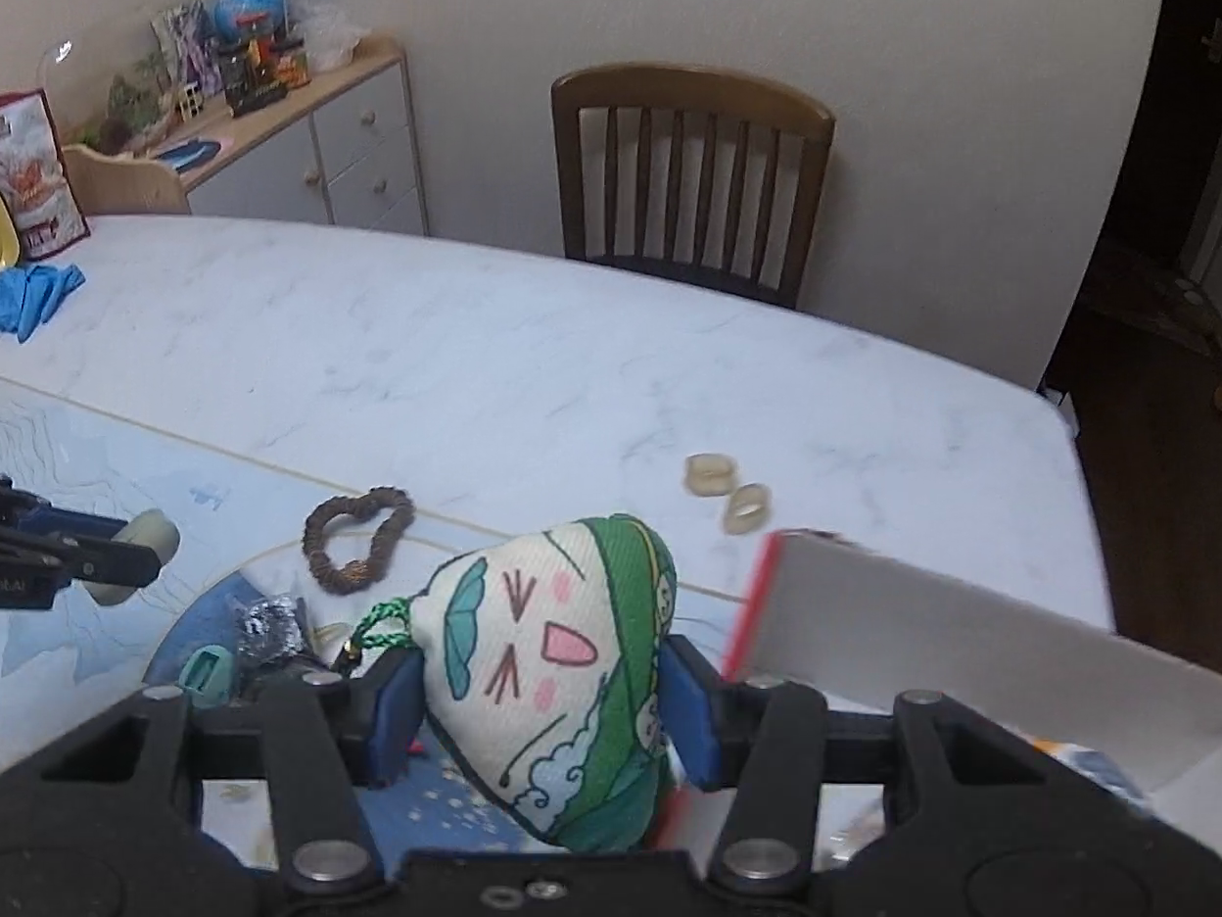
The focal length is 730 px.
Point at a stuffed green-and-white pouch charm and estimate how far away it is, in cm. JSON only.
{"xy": [540, 635], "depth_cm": 12.9}
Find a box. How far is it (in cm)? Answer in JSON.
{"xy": [838, 617], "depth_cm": 31.4}
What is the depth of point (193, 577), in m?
0.43
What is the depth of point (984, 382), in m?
0.53
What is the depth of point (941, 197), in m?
1.05
